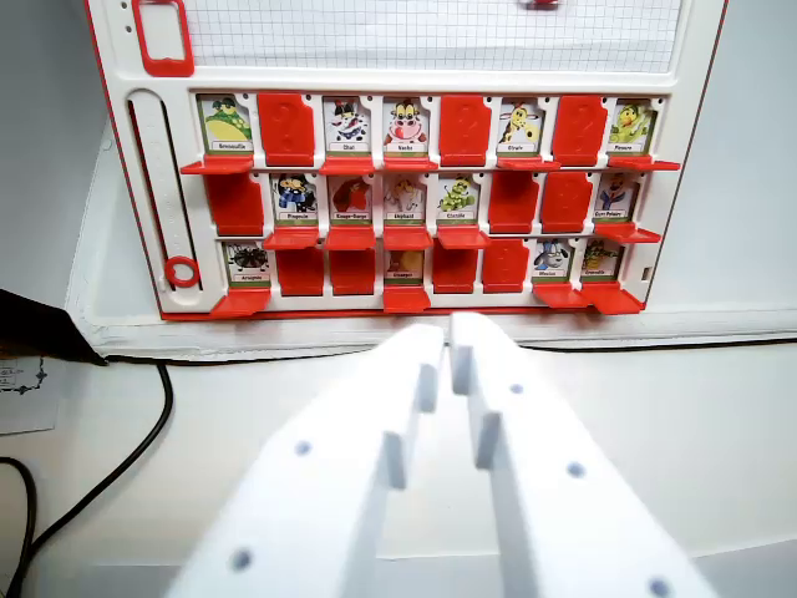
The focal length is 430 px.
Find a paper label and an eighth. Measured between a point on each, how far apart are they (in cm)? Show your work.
Paper label: pixel (23, 389), depth ≈ 26.4 cm
Eighth: pixel (620, 197), depth ≈ 26.2 cm
Gap across the image ≈ 38.4 cm
Depth gap = 26.4 − 26.2 = 0.2 cm
Distance = √(gap across the image² + depth gap²) = √(38.4² + 0.2²) = 38.4 cm
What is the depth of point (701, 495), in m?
0.27
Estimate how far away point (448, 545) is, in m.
0.25
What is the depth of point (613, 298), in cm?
26.5
